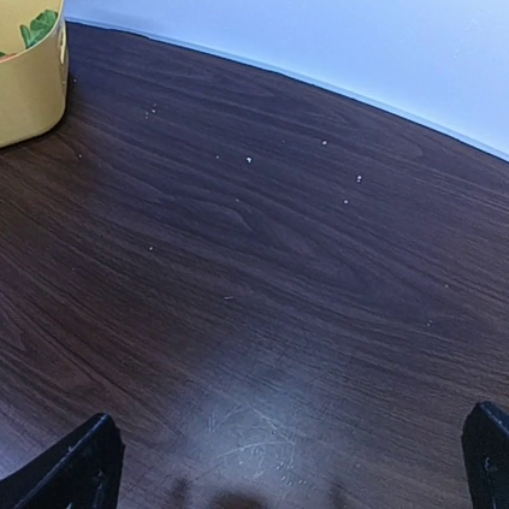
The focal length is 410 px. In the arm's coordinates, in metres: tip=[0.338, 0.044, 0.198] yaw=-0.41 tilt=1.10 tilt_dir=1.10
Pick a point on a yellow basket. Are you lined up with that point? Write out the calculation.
Yellow basket: pixel (7, 102)
Going straight down, the gripper lands at: (263, 474)
Error right in the image ≈ -0.277 m
Error up in the image ≈ 0.289 m
Image right, in the arm's axes = (cos(yaw), sin(yaw)) = (cos(-0.41), sin(-0.41)) = (0.917, -0.399)
Image up, in the arm's axes = (-sin(yaw), cos(yaw)) = (0.399, 0.917)
Move = error right * image right + error up * image up = -0.277 * (0.917, -0.399) + 0.289 * (0.399, 0.917) = (-0.139, 0.376) m
Target = tip + move = (0.338, 0.044) + (-0.139, 0.376) = (0.199, 0.420) m
Distance to move = sqrt((-0.139)^2 + 0.376^2) = 0.401 m
Lined up (within 0.02 m)? 0.401 >= 0.02, so no
